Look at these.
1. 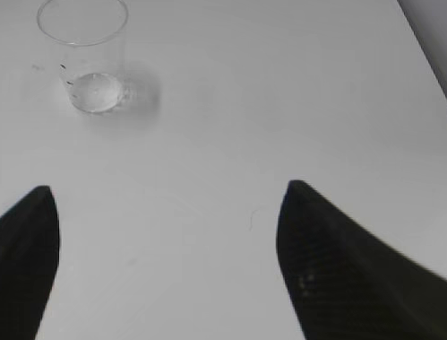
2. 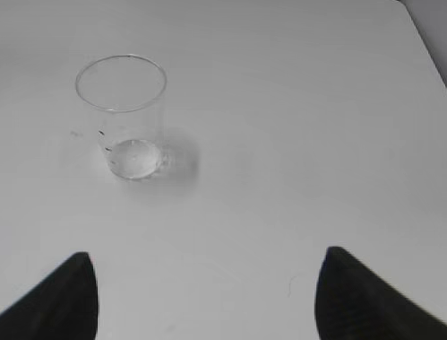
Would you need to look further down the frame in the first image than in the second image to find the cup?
No.
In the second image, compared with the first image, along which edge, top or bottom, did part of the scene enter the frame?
Top.
